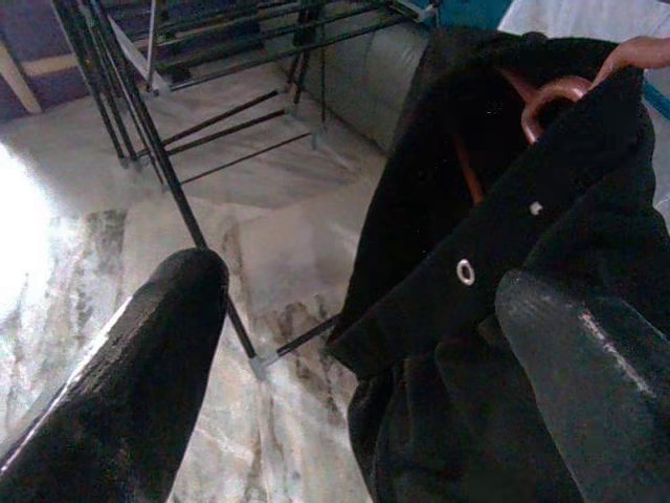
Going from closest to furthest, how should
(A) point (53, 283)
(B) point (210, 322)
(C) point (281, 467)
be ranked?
(B) point (210, 322) → (C) point (281, 467) → (A) point (53, 283)

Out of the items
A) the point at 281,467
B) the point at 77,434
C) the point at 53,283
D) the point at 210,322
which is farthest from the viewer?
the point at 53,283

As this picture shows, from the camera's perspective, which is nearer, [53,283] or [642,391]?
[642,391]

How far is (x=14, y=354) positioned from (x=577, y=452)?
40.59 inches

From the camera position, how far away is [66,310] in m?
0.89

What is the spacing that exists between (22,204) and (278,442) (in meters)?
0.89

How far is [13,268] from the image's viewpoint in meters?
0.95

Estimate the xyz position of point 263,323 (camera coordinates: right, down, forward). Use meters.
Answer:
(-0.160, 0.152, 0.874)

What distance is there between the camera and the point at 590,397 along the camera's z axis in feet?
0.23

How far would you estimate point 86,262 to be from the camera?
962mm

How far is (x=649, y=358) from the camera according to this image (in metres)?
0.06

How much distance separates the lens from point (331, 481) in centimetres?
70.6

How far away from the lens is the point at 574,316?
0.247ft

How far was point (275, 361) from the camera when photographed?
32.25 inches

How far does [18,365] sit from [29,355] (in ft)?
0.08

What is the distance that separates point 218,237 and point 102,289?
270mm

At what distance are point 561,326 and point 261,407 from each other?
772 millimetres

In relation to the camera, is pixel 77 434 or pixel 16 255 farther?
pixel 16 255

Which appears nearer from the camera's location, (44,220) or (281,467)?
(281,467)

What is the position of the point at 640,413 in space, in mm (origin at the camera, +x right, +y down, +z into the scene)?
(42, 23, 60)

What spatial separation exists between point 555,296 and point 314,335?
774mm

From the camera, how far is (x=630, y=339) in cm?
6.6

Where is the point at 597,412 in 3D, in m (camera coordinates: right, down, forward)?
(0.040, 0.026, 0.068)
